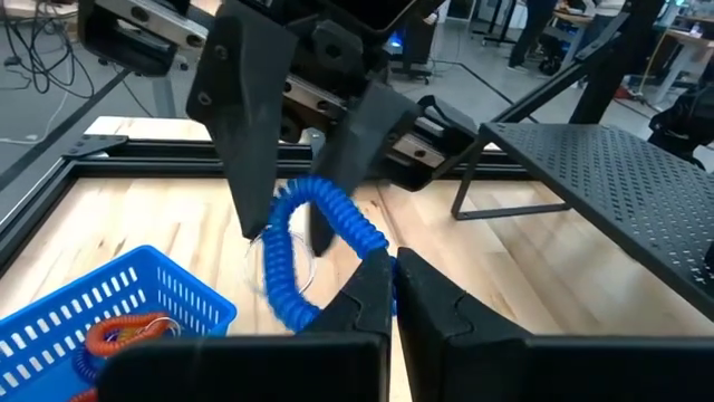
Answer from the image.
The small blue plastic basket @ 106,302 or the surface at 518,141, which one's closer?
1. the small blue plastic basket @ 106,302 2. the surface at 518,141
1.
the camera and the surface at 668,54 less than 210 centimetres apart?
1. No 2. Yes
1.
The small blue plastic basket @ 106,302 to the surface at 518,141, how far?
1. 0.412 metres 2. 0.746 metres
1.
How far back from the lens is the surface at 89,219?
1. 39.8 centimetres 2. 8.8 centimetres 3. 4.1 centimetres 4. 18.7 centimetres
1.
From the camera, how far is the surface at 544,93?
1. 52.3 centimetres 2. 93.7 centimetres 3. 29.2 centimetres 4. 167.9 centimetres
1.
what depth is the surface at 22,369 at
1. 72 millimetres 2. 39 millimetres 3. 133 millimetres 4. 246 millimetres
4.
